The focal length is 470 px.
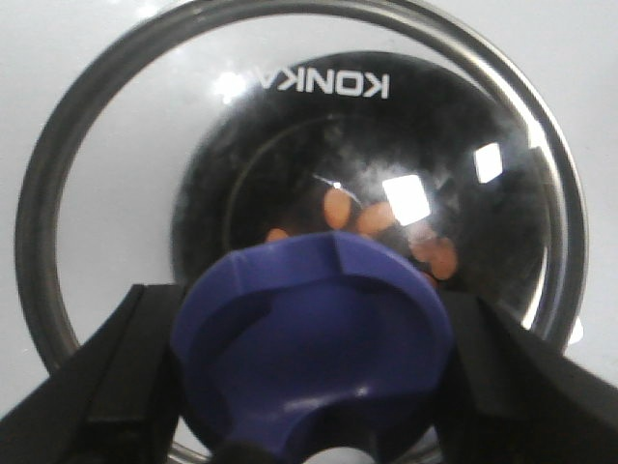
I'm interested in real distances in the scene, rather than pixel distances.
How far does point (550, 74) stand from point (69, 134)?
0.28m

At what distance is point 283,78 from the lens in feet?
0.89

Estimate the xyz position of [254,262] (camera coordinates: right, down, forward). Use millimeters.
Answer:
(-10, 9, 85)

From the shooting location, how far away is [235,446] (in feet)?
0.21

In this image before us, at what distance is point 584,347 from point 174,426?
0.30 metres

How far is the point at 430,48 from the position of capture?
199 mm

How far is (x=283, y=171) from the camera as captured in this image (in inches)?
11.16

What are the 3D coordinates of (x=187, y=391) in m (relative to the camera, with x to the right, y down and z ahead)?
(-0.022, 0.033, 0.087)

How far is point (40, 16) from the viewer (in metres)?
0.31

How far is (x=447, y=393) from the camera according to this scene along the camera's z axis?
91mm

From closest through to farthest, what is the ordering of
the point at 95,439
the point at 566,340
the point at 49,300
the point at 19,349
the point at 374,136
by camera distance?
the point at 95,439, the point at 49,300, the point at 566,340, the point at 374,136, the point at 19,349

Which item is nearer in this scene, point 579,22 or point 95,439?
point 95,439

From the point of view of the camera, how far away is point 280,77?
10.67 inches

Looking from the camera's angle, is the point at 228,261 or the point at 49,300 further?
the point at 49,300

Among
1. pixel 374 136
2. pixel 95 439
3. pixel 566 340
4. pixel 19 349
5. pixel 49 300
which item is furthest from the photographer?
pixel 19 349

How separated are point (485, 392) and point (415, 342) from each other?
1.5 centimetres

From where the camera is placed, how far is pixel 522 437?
3.01 inches

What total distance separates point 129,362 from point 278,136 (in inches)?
8.28

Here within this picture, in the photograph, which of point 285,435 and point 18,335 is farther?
point 18,335

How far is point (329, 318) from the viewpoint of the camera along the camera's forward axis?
9.1cm

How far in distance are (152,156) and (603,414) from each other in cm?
28.9

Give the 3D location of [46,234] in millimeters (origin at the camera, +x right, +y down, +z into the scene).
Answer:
(-92, 8, 166)

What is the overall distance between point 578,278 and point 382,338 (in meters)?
0.15
